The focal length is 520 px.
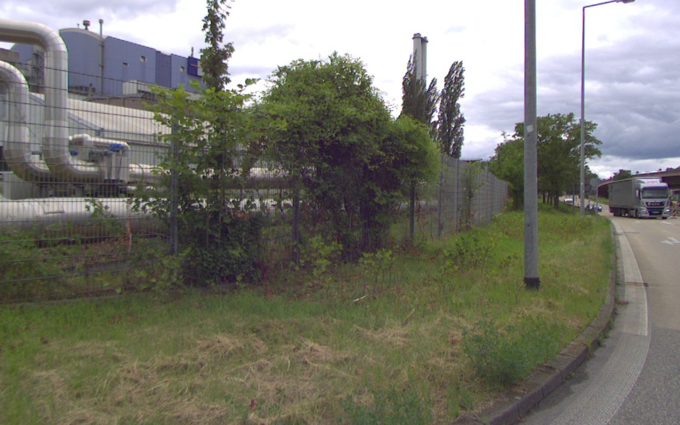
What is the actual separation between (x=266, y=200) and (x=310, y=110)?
1.69m

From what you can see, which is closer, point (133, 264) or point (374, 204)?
point (133, 264)

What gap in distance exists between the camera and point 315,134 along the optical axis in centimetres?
832

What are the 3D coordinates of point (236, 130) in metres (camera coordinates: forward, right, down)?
(6.65, -1.34, -1.01)

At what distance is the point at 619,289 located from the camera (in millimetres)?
8634

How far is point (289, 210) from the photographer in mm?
8527

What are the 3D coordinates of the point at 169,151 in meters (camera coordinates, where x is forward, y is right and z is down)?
(6.69, -2.23, -0.76)

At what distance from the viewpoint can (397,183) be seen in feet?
39.3

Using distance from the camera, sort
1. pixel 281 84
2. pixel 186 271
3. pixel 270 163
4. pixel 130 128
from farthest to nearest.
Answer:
pixel 281 84
pixel 270 163
pixel 186 271
pixel 130 128

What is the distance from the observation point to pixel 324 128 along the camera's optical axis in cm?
839

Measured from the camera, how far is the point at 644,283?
10.1 m

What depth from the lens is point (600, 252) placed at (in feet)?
42.1

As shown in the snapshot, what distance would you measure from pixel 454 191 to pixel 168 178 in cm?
1176

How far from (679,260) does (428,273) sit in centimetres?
912

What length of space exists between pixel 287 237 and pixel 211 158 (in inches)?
82.0

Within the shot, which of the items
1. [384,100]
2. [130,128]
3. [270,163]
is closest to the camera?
[130,128]

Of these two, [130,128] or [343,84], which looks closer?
[130,128]

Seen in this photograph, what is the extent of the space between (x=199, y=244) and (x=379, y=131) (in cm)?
450

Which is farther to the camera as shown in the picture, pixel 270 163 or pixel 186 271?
pixel 270 163

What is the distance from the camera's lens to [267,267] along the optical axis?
7965 millimetres

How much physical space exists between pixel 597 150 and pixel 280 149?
187 ft

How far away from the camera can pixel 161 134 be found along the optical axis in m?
6.40

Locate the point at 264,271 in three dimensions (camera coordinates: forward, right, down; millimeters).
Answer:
(7971, -1159, 862)
